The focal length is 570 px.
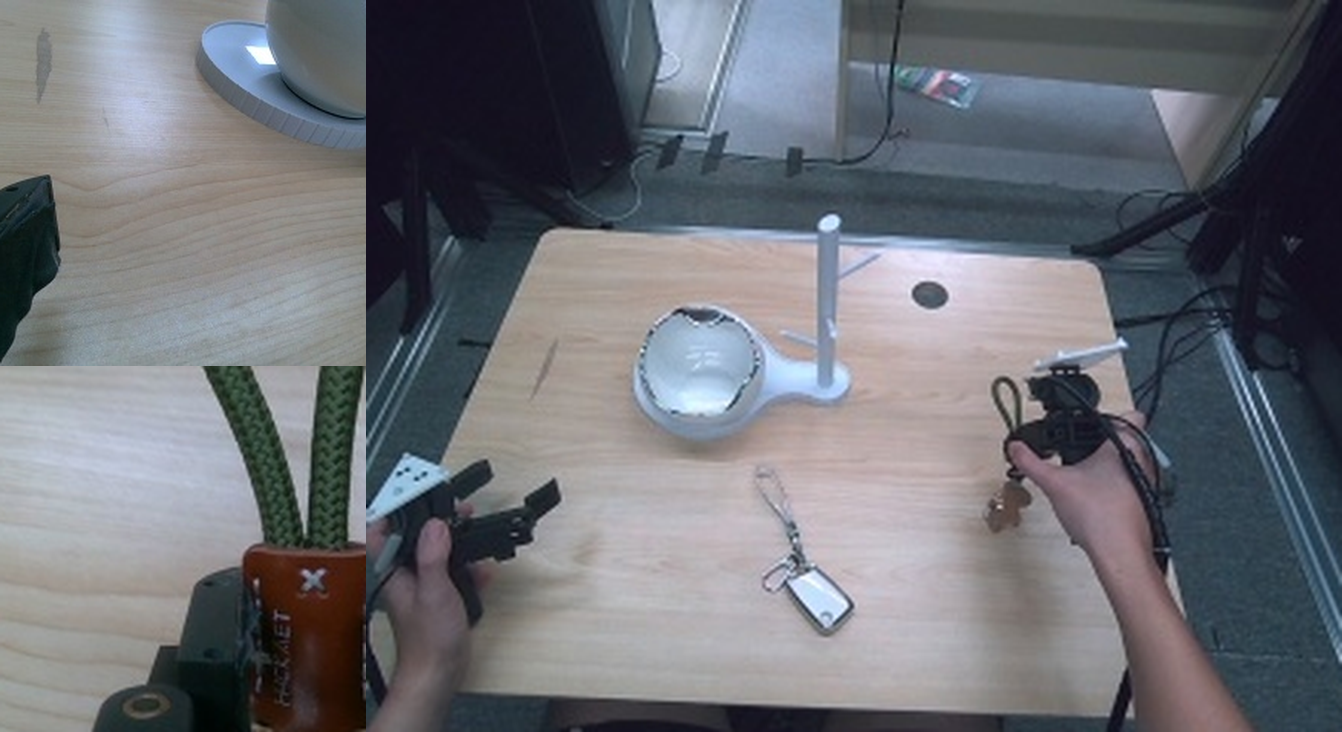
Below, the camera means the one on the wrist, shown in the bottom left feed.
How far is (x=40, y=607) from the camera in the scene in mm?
187

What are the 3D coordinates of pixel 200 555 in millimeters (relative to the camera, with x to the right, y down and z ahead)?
(6, 2, 175)

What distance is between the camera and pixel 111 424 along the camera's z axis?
0.614ft

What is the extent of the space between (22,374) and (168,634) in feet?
0.32

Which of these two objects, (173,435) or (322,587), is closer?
(322,587)

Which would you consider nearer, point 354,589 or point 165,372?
point 354,589

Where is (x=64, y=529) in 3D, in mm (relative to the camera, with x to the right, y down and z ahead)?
(-36, -6, 187)

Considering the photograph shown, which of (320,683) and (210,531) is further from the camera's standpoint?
(210,531)

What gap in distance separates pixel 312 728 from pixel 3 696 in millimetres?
123

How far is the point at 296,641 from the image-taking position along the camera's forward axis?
0.09 meters

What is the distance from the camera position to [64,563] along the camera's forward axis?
0.19 m

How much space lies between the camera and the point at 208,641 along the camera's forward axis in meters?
0.08

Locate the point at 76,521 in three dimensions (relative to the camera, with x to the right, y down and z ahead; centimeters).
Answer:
(-3.2, -0.8, 18.7)

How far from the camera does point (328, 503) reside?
9.2 centimetres

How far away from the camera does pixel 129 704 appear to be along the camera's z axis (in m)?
0.07

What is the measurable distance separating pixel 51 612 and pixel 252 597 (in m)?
0.10

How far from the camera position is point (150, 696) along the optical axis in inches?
2.91

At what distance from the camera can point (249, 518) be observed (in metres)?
0.17
